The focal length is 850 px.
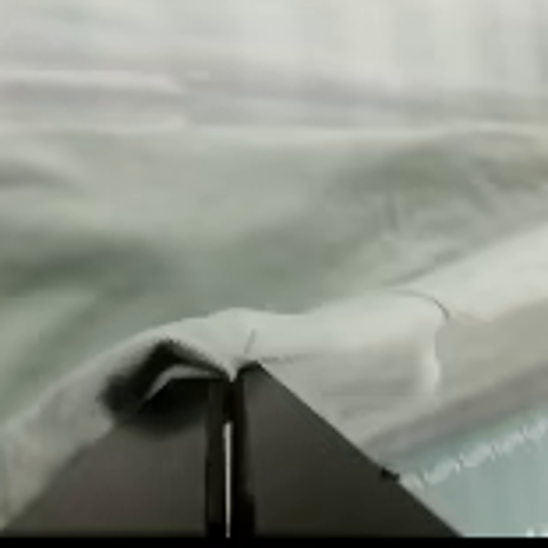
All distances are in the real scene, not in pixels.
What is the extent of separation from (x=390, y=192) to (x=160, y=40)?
152 millimetres

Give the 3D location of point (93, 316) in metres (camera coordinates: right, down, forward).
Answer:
(-0.066, 0.016, 0.310)

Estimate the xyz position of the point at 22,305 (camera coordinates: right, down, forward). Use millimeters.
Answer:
(-87, 11, 292)

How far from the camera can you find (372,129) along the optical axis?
0.429 m

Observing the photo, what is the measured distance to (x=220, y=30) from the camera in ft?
1.191

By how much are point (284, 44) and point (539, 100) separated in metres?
0.230

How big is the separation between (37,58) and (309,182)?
142 millimetres

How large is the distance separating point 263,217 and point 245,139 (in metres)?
0.035

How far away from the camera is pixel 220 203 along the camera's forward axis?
1.167 feet

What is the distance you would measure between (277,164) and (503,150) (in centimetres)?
18.8

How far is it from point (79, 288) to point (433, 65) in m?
0.259

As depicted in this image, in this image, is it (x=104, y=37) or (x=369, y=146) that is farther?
(x=369, y=146)

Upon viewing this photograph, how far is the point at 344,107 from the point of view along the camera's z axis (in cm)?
41.5

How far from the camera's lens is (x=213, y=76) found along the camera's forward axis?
0.358 meters

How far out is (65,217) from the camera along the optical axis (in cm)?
30.2

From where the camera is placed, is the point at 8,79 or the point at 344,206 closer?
the point at 8,79

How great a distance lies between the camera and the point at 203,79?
13.92 inches

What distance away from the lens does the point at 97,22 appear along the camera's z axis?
319mm

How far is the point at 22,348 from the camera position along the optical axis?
290 millimetres

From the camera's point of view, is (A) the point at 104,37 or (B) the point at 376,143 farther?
(B) the point at 376,143

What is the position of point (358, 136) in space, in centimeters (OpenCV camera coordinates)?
(4.2, -6.8, 42.1)
